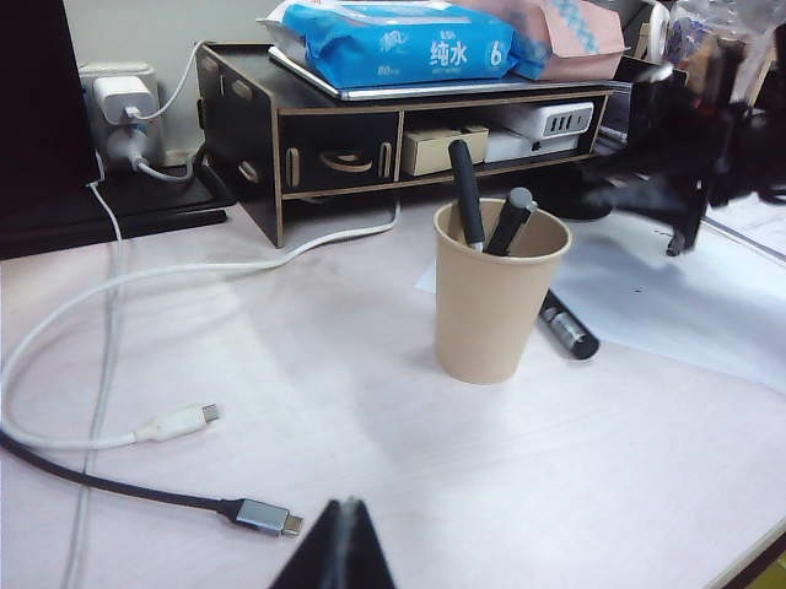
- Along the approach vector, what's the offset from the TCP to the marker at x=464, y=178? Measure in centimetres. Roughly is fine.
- 24 centimetres.
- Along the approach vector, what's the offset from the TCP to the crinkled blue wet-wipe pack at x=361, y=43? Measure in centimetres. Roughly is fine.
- 38 centimetres.
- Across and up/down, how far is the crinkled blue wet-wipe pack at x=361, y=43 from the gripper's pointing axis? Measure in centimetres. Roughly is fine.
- Left 2 centimetres, then up 4 centimetres.
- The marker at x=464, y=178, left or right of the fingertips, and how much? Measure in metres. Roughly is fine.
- Right 0.04 metres.
